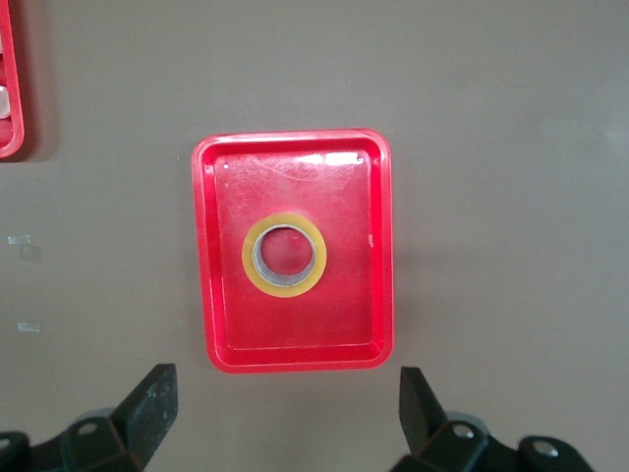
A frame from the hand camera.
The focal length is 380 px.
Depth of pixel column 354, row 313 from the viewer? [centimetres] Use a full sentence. The camera is separated from pixel column 354, row 313 by 56.2 cm.
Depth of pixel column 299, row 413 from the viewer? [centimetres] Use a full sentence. The camera is separated from pixel column 299, row 413 by 58.3 cm.
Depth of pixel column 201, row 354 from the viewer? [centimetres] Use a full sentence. The camera is separated from pixel column 201, row 354 by 57.1 cm.
